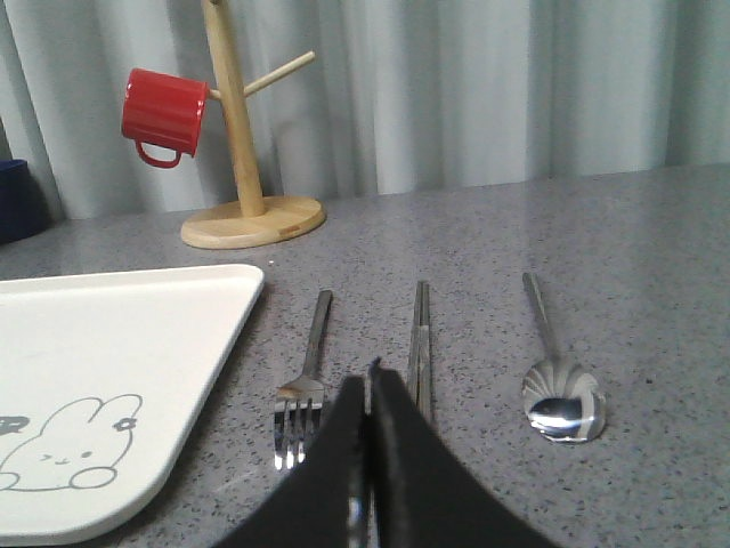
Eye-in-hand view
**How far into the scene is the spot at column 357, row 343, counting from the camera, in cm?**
Its depth is about 34.5 centimetres.

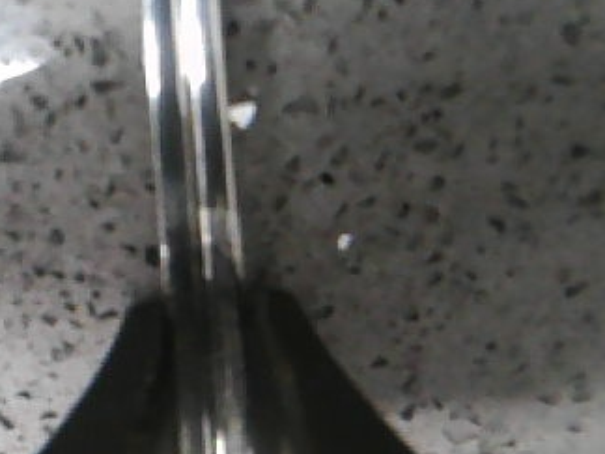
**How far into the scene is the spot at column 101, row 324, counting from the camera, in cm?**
Its depth is about 12.2 centimetres.

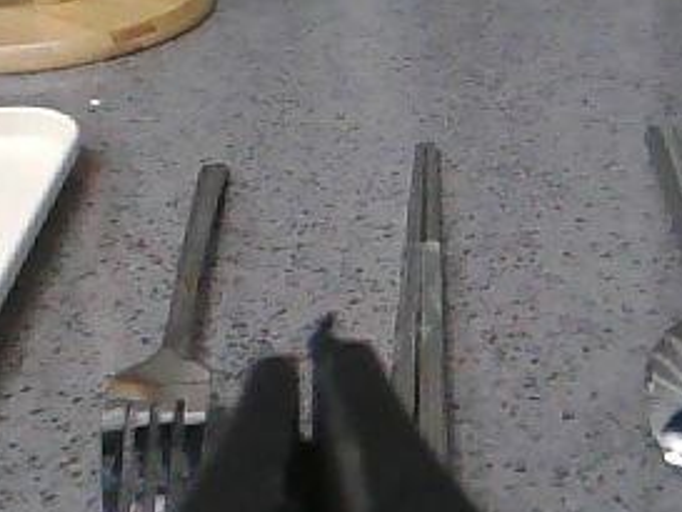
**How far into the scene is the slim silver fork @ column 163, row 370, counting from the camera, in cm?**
Its depth is about 28.5 centimetres.

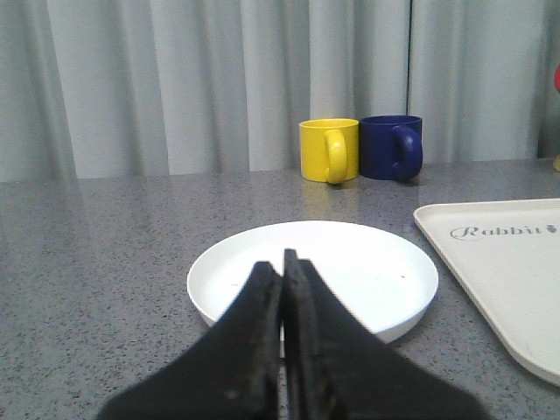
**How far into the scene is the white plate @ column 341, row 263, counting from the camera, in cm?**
Its depth is about 37.7 centimetres.

